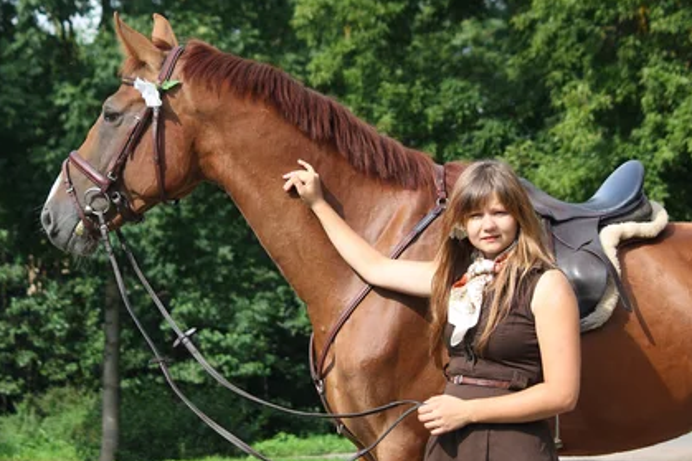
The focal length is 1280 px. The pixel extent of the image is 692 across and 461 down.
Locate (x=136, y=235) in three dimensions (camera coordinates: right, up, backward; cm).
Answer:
(-320, -8, -1936)

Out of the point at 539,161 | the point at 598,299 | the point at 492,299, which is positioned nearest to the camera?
the point at 492,299

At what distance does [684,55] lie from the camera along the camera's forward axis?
54.5 feet

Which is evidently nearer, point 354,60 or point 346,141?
point 346,141

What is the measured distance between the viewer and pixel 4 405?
2429cm

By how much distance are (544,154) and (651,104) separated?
2184mm

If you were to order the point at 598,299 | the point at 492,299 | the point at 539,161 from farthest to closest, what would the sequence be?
the point at 539,161, the point at 598,299, the point at 492,299

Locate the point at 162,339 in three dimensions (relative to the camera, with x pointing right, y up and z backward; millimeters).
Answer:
(-3656, -2174, -25308)

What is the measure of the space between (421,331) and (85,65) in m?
15.5

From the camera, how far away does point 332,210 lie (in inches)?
185

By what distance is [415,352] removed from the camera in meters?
4.53

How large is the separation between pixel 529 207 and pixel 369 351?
2.99ft

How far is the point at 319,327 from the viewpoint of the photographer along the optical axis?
4.76 metres

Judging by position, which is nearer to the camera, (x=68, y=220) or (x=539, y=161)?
(x=68, y=220)

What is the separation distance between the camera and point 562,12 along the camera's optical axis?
16.5 m

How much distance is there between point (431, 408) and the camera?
379 centimetres

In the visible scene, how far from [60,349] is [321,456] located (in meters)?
6.60

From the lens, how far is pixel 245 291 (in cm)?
2216

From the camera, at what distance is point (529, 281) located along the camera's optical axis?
12.5 feet

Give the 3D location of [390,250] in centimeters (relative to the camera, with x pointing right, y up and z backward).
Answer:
(17, -7, -474)

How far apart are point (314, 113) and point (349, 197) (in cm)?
36

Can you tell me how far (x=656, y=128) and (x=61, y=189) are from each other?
1226 cm

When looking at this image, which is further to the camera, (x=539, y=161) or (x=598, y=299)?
(x=539, y=161)
